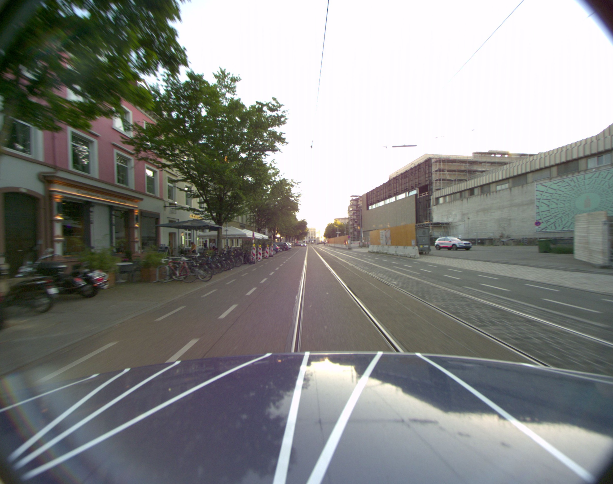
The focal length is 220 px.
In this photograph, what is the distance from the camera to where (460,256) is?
18.0 m

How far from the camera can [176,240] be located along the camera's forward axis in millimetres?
17574

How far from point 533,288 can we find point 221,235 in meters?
16.0

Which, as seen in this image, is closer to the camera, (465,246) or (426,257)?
(426,257)

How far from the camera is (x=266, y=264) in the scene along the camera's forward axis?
17.1 metres

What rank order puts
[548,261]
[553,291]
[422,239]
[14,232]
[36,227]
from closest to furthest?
[553,291]
[14,232]
[36,227]
[548,261]
[422,239]

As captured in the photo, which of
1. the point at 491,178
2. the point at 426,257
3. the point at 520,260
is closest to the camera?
the point at 520,260

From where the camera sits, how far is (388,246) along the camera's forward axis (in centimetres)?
2463

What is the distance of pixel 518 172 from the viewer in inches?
1195

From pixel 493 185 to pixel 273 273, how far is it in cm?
4005

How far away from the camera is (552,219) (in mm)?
26850

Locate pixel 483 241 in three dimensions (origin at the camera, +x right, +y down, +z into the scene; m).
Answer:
(27.60, -0.39, 33.86)

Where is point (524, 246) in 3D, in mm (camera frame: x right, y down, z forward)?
(26037, 202, 25852)

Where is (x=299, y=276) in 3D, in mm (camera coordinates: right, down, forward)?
(-420, 1551, 10332)

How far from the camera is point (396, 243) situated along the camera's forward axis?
22341 mm

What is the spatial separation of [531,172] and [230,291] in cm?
4104

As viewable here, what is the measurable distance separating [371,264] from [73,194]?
641 inches

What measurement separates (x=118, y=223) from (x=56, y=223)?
4.00 m

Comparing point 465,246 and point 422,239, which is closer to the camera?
point 422,239

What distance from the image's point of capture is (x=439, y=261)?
15.8 metres

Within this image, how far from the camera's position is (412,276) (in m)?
9.69

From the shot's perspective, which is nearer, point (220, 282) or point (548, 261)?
point (220, 282)

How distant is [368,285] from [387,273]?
304 centimetres
